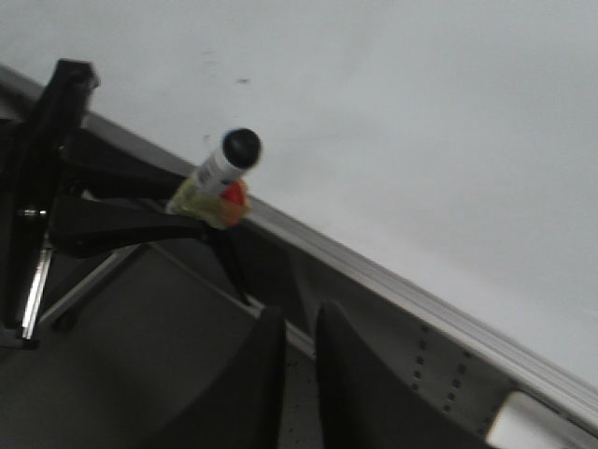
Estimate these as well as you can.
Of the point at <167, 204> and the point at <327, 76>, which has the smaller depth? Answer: It's the point at <167, 204>.
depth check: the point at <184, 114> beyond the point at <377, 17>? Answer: yes
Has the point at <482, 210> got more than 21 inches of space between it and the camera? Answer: no
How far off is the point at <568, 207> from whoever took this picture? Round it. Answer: 10 inches or so.
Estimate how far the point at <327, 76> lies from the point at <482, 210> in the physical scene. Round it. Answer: It's about 5 inches.
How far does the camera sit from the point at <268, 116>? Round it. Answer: Looks like 13 inches.
